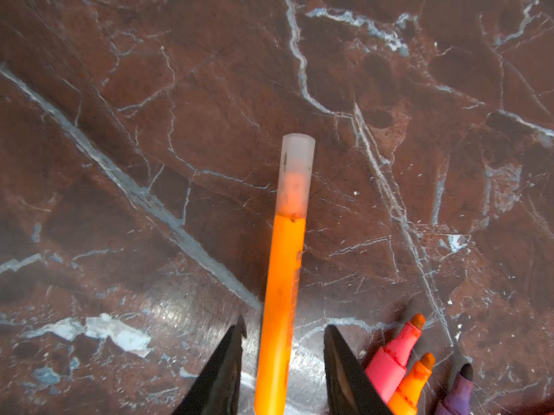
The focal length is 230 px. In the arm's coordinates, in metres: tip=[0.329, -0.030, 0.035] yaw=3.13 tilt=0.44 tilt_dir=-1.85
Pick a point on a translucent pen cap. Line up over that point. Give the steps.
Translucent pen cap: pixel (296, 157)
Going straight down, the gripper lands at: (277, 322)
Offset right in the picture ≈ 0.009 m
Offset up in the picture ≈ 0.071 m
Picture right, in the arm's axes = (cos(yaw), sin(yaw)) = (cos(3.13), sin(3.13)) = (-1.000, 0.012)
Picture up, in the arm's axes = (-sin(yaw), cos(yaw)) = (-0.012, -1.000)
Move = offset right · picture right + offset up · picture up = 0.009 · (-1.000, 0.012) + 0.071 · (-0.012, -1.000) = (-0.010, -0.071) m
Target = tip + move = (0.329, -0.030) + (-0.010, -0.071) = (0.319, -0.101) m
Distance to move = √((-0.010)² + (-0.071)²) = 0.072 m
Lined up before moving (within 0.02 m)? 0.072 ≥ 0.02, so no
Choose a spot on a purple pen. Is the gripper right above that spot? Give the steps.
Purple pen: pixel (461, 391)
Going straight down, the gripper lands at: (277, 322)
Offset right in the picture ≈ 0.103 m
Offset up in the picture ≈ -0.046 m
Picture right, in the arm's axes = (cos(yaw), sin(yaw)) = (cos(3.13), sin(3.13)) = (-1.000, 0.012)
Picture up, in the arm's axes = (-sin(yaw), cos(yaw)) = (-0.012, -1.000)
Move = offset right · picture right + offset up · picture up = 0.103 · (-1.000, 0.012) + (-0.046) · (-0.012, -1.000) = (-0.102, 0.047) m
Target = tip + move = (0.329, -0.030) + (-0.102, 0.047) = (0.227, 0.017) m
Distance to move = √((-0.102)² + 0.047²) = 0.112 m
Lined up (within 0.02 m)? 0.112 ≥ 0.02, so no
